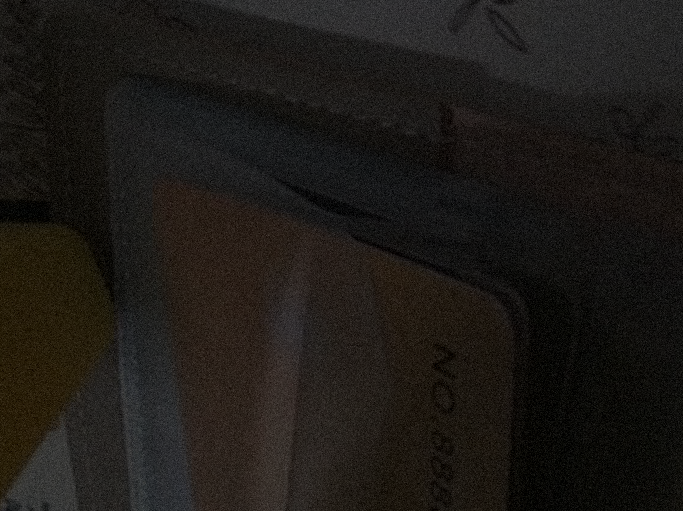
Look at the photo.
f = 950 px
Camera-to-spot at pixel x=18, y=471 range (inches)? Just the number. 4.0
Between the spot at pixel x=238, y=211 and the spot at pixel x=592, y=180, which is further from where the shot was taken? spot at pixel x=238, y=211
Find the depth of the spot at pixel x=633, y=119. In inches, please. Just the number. 3.0
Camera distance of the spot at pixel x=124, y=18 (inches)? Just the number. 4.7
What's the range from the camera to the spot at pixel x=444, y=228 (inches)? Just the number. 3.4
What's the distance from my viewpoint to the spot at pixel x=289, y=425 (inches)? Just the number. 3.9
